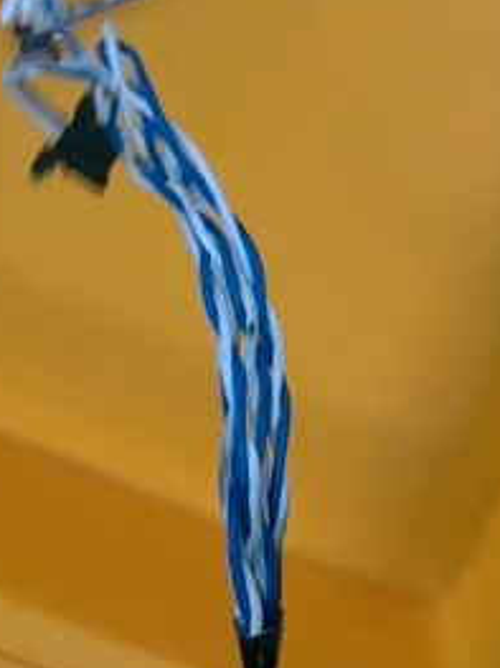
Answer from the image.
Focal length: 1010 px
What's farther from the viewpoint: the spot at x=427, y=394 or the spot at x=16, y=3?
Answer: the spot at x=427, y=394
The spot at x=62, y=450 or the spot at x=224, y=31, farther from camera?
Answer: the spot at x=62, y=450
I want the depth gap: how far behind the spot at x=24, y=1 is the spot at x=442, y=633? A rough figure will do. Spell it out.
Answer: six centimetres
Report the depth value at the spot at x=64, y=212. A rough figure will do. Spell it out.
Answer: twenty-eight centimetres
